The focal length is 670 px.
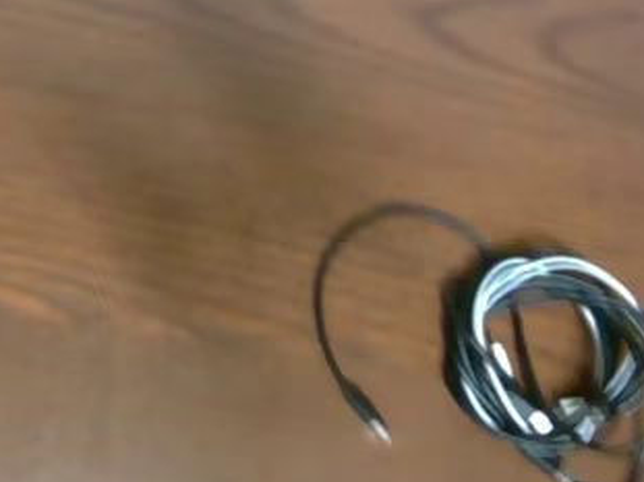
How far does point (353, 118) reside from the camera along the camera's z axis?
1.507 ft

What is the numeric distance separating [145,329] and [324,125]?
179mm

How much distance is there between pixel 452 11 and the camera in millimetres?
506

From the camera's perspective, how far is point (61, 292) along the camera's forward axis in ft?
1.238

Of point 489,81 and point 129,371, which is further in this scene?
point 489,81

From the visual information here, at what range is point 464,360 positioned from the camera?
1.330 feet

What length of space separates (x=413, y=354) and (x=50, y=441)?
21.9 cm

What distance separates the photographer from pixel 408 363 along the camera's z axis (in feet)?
1.361

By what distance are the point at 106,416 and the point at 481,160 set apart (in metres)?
0.294

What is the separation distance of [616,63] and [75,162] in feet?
1.277

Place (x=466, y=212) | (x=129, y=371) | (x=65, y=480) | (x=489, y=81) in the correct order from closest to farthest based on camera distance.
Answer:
1. (x=65, y=480)
2. (x=129, y=371)
3. (x=466, y=212)
4. (x=489, y=81)

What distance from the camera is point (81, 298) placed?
1.244 ft

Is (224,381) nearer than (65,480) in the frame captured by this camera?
No

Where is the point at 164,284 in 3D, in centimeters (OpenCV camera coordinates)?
(-9.4, 2.6, 39.4)

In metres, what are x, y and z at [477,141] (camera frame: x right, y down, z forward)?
(0.102, -0.066, 0.476)

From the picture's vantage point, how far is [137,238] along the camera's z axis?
1.307ft

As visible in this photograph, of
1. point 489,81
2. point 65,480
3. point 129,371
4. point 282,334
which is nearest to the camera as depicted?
point 65,480

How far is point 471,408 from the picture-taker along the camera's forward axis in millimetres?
402

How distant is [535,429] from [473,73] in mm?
244

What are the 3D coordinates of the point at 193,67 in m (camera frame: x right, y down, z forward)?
(-0.086, -0.114, 0.444)

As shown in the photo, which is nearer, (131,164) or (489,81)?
(131,164)

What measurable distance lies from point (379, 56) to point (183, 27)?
0.136 m

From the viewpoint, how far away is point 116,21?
0.442 m
